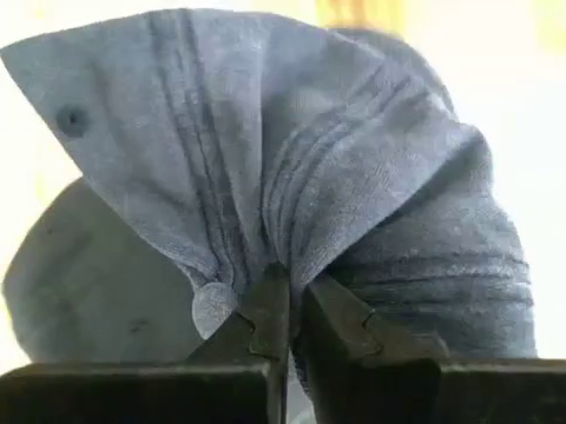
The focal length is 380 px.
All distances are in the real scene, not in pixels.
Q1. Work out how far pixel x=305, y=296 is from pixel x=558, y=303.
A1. 21.8cm

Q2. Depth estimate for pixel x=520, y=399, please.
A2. 3.8cm

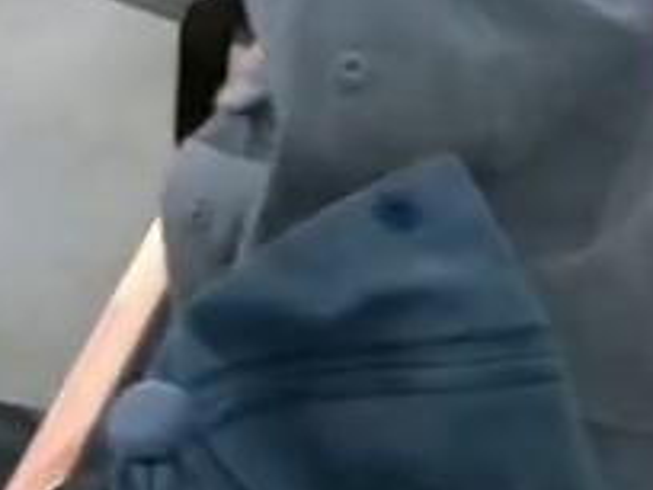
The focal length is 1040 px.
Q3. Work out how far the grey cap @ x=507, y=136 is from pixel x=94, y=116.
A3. 142.4cm

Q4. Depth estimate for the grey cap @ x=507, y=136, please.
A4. 24.9cm

